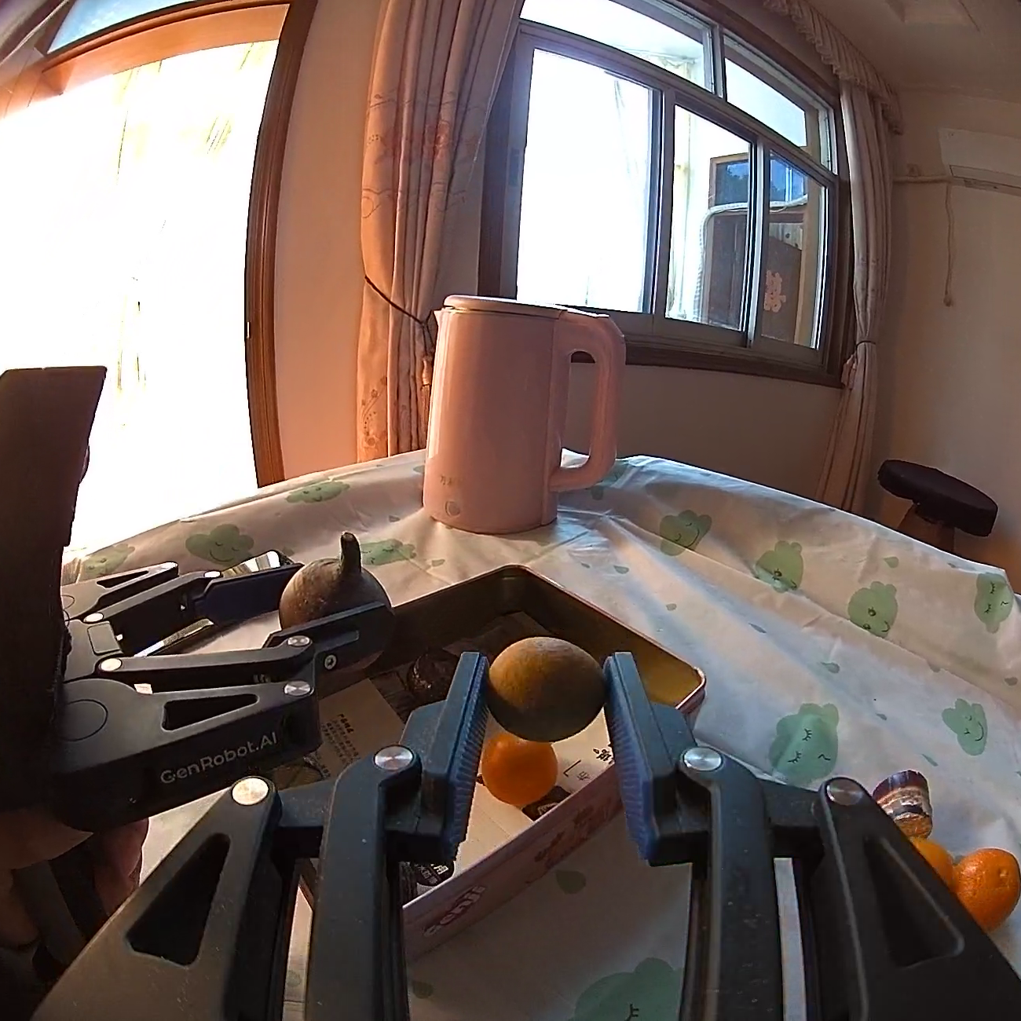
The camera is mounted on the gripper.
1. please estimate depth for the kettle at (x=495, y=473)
about 43.5 cm
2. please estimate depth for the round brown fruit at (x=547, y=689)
about 10.5 cm
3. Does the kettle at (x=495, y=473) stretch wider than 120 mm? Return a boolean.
true
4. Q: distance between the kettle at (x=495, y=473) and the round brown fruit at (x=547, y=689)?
about 34.6 cm
